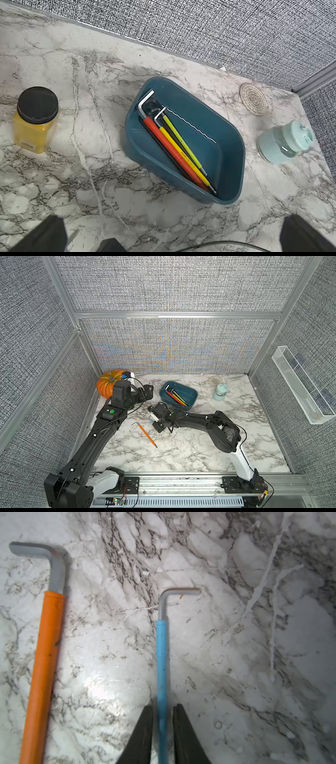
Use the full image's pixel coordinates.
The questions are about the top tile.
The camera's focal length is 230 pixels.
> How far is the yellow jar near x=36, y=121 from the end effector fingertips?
0.229 metres
